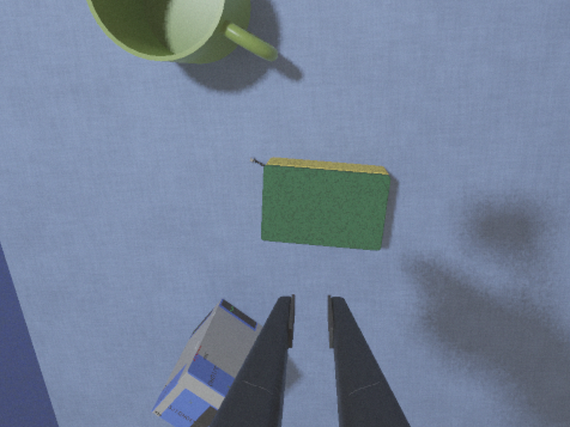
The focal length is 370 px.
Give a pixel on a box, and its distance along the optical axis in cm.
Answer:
(206,370), 31.1 cm

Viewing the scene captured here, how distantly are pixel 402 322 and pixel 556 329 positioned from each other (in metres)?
0.149

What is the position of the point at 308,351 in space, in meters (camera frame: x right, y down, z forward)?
(0.025, 0.142, 0.401)

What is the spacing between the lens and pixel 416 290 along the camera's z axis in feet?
1.187

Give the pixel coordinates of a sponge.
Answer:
[323,203]

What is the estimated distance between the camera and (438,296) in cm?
36.1

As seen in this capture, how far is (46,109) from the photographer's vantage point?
1.110 feet

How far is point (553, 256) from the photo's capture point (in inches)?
13.13

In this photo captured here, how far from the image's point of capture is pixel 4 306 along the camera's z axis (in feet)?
4.758

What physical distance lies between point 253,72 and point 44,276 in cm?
29.9

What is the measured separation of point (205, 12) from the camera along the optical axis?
0.950 feet

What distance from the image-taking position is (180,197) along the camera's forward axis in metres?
0.355

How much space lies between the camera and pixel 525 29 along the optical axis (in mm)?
269

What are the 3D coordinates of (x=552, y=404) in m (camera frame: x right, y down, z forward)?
(0.282, 0.201, 0.392)

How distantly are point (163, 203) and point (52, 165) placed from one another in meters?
0.107
